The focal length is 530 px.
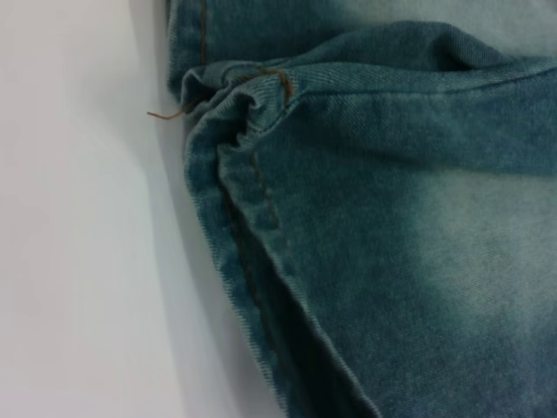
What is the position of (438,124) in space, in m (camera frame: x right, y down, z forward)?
(0.067, -0.036, 0.217)

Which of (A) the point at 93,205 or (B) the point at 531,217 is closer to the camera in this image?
(A) the point at 93,205

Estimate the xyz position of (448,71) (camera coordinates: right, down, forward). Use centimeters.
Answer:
(7.6, -6.1, 23.1)

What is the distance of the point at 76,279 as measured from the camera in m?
0.161

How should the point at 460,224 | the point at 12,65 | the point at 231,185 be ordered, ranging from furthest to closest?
the point at 460,224 → the point at 231,185 → the point at 12,65

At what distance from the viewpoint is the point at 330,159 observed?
0.208 m

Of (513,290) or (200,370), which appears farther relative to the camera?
(513,290)

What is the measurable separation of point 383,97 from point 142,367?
0.409ft

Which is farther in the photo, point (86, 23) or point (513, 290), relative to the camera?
point (513, 290)

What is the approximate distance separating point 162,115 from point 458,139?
4.86 inches

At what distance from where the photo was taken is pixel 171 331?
6.81 inches

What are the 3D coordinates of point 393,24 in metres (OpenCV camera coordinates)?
(0.049, -0.077, 0.219)

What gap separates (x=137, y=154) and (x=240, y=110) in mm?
40

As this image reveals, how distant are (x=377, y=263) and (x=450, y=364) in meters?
0.056

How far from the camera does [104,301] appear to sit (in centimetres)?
16.4

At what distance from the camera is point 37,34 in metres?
0.166

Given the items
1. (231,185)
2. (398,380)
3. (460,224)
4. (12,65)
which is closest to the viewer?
(12,65)

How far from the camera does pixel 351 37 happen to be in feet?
0.664

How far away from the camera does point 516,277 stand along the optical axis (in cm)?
26.2

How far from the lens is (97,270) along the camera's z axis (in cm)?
16.4

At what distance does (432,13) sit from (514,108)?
6.1 cm

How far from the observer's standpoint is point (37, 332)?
0.154 metres

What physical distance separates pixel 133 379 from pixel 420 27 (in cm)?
17.9
